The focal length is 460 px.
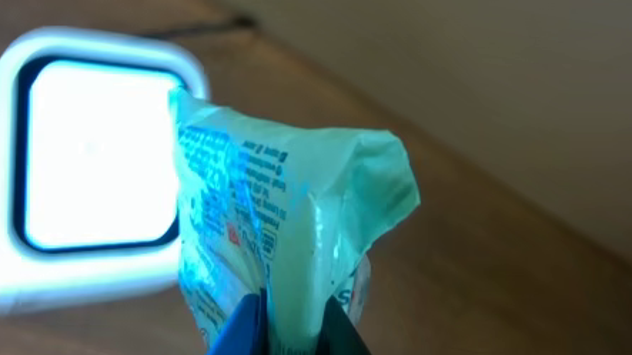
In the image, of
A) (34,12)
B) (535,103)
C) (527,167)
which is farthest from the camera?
(527,167)

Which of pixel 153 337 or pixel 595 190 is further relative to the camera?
pixel 595 190

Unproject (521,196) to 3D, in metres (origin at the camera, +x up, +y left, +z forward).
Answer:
(-0.019, -0.223, 0.517)

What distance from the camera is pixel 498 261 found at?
1.565 ft

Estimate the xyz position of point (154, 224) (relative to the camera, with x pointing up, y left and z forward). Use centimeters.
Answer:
(-2.2, 7.4, 21.1)

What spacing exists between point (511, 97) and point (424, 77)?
68 mm

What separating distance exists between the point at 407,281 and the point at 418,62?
18.0cm

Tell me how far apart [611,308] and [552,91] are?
0.387 meters

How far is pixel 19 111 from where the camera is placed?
17.1 centimetres

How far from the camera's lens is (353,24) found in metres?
0.325

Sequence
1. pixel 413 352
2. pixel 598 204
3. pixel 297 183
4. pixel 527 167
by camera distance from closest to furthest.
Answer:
pixel 297 183, pixel 413 352, pixel 527 167, pixel 598 204

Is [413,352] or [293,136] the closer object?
[293,136]

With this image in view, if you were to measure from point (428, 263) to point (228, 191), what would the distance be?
0.341m

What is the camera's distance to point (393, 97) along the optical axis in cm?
39.9

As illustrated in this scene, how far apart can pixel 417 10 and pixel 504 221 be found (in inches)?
11.03

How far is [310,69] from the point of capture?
37.2cm

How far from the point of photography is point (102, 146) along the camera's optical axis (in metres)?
0.192

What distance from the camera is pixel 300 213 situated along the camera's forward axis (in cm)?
8.4

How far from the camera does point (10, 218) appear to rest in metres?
0.176

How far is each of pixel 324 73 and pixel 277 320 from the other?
1.041ft

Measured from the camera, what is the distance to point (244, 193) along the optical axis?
9.8cm

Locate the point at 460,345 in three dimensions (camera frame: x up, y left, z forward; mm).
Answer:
(-147, -126, 422)

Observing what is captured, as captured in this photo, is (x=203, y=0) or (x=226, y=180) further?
(x=203, y=0)
